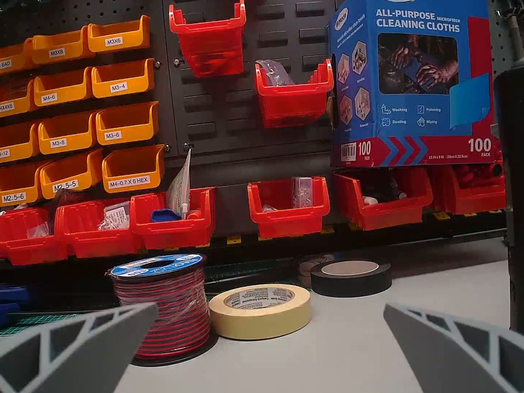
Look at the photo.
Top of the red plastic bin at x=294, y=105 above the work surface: 30 cm
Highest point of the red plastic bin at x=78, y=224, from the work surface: 15 cm
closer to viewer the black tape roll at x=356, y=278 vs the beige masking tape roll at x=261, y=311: the beige masking tape roll
